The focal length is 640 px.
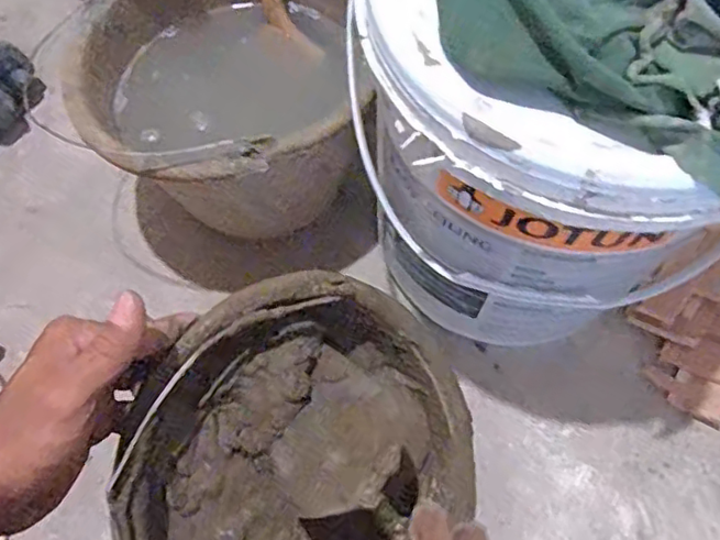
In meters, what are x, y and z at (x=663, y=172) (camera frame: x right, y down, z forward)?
(0.154, -0.050, 0.328)

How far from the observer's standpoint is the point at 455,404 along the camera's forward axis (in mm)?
502

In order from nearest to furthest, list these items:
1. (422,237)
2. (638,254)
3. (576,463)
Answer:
(638,254) → (422,237) → (576,463)

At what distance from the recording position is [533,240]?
16.68 inches

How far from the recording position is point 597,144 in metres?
0.34

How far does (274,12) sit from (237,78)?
0.08 metres

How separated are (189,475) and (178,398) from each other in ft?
0.17

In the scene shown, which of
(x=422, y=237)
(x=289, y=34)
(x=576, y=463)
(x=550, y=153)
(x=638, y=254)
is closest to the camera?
(x=550, y=153)

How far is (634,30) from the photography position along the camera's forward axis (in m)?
0.34

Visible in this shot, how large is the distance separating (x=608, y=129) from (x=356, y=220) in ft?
1.23

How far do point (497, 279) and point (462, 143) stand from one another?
0.16 m

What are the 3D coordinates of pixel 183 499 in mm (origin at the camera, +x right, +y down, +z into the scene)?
(-113, 146, 417)

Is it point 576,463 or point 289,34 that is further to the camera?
point 289,34

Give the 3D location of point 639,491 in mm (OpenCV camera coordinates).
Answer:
(248, 196, 588)

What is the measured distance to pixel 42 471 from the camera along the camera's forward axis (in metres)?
0.32

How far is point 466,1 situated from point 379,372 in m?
0.28

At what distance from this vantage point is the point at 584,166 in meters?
0.33

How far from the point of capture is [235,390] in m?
0.44

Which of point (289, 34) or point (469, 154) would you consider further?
point (289, 34)

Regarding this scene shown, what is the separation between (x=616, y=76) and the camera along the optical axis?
33.3 cm

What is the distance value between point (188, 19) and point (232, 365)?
38.8cm

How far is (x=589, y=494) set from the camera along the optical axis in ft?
1.93

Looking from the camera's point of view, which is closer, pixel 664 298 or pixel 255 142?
pixel 255 142
